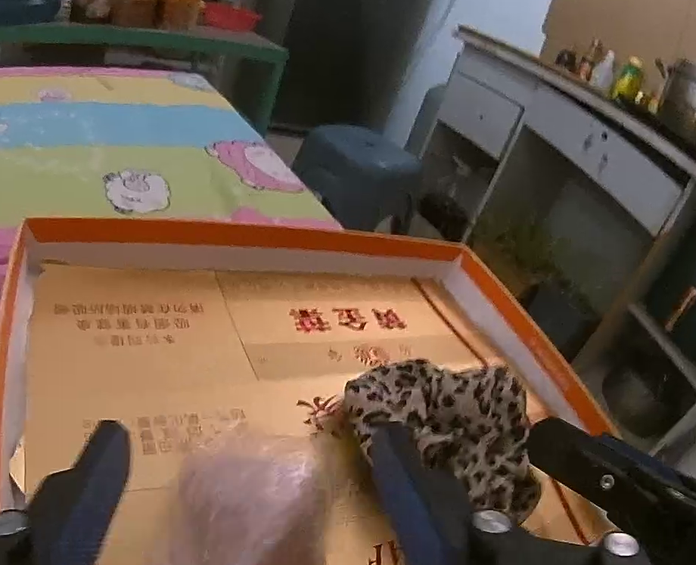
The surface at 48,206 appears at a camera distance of 26.4 cm.
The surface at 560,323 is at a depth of 114.9 cm.
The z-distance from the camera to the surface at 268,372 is 21.8 cm.
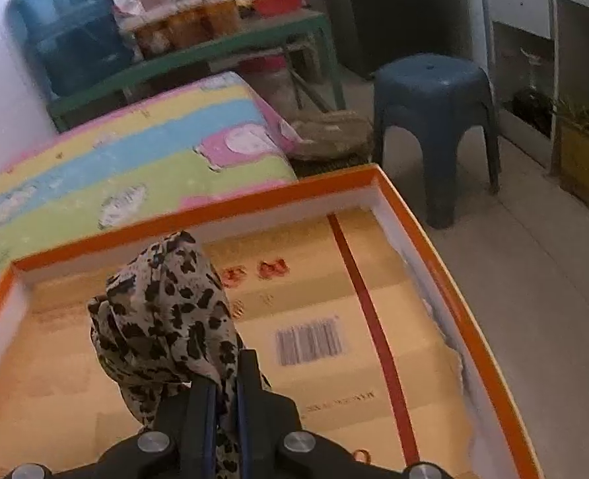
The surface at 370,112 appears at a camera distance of 173.9 cm.
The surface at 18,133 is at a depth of 77.6 cm.
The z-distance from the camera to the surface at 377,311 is 21.3 cm.
